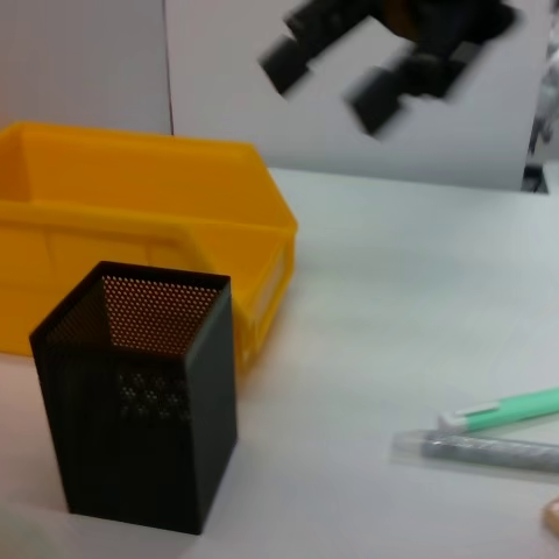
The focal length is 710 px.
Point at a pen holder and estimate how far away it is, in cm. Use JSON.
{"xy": [134, 352], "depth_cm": 30.1}
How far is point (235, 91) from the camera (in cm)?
79.2
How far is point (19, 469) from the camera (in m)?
0.39
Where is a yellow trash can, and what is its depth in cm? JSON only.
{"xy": [183, 191], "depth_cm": 52.3}
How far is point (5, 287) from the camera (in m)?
0.45
